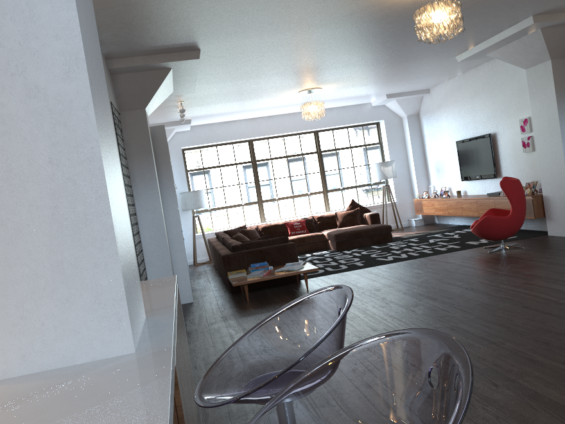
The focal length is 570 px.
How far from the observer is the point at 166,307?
267 centimetres

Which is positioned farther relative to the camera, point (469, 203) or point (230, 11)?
point (469, 203)

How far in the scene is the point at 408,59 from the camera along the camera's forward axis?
8.69m

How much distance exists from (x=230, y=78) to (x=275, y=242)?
7.95 feet

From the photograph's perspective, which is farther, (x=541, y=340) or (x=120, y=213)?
(x=541, y=340)

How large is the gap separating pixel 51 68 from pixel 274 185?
37.2ft

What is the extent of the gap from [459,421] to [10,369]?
1547 millimetres

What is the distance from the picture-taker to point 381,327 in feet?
16.2

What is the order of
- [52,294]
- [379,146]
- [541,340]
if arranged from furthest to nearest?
[379,146] > [541,340] > [52,294]

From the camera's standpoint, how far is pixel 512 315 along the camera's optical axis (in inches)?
184

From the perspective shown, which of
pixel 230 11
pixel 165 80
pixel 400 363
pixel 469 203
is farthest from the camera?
pixel 469 203

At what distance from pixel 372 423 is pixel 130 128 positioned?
6293 mm

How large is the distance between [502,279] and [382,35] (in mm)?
3227

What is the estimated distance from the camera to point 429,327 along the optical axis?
4.71 metres

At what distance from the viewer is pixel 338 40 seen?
6.84 m

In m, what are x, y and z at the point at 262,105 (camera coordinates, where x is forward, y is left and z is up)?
(11.04, 0.38, 2.07)

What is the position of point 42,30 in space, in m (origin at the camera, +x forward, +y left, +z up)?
(1.85, 0.77, 0.58)

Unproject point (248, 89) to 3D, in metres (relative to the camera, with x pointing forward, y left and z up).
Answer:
(9.19, 0.55, 1.97)

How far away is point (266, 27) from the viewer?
232 inches

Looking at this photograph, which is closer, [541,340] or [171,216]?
[541,340]

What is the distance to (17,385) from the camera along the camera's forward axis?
1.74m

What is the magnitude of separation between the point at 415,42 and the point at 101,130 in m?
6.41

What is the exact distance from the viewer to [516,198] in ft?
25.3
